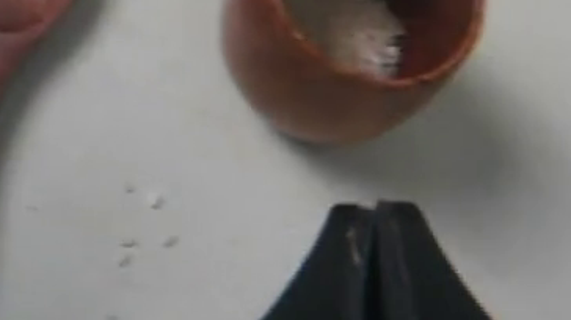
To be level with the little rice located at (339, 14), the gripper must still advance 15.4 cm.
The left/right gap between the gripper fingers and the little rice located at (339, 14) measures 1.2 cm to the left.
